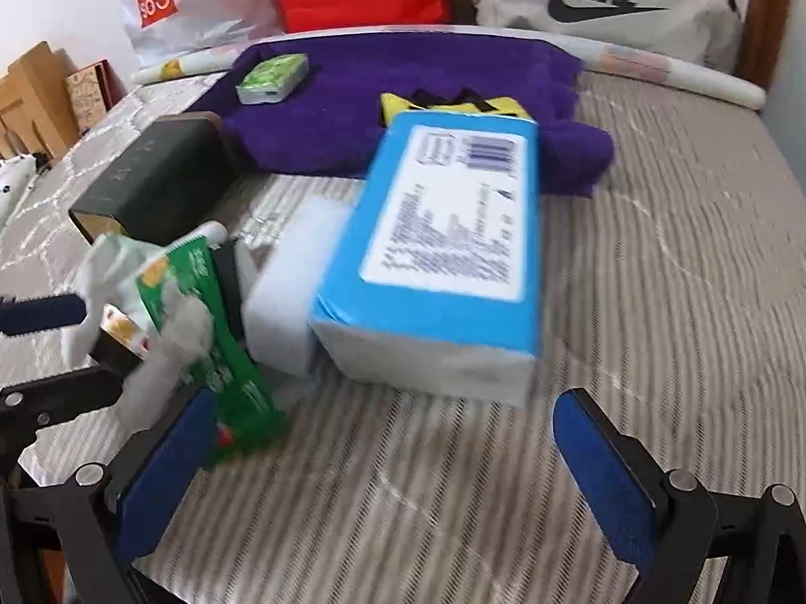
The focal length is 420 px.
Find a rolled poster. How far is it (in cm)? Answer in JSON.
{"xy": [679, 68], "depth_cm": 33.0}
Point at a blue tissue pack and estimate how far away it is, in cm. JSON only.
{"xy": [443, 239], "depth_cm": 17.2}
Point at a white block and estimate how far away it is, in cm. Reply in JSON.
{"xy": [288, 292], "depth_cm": 17.2}
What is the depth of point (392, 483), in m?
0.169
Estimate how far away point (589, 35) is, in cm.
36.5
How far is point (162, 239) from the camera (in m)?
0.257
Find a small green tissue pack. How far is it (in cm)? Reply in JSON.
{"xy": [273, 77], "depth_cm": 37.7}
